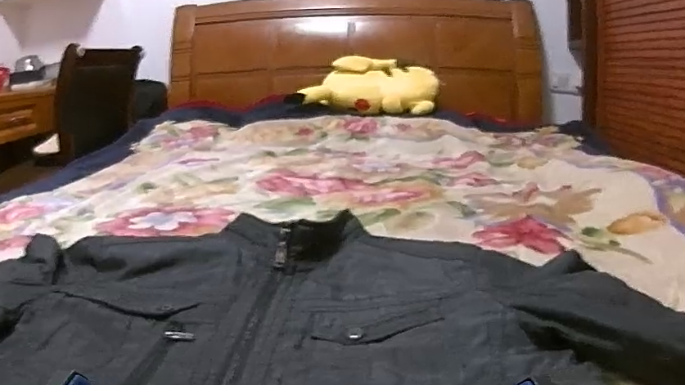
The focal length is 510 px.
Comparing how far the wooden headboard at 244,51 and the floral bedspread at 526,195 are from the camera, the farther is the wooden headboard.
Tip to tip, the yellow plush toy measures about 0.4 metres.
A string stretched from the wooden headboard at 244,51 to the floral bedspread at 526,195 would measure 1.4 metres.
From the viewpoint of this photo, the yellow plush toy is 1.7 metres away.
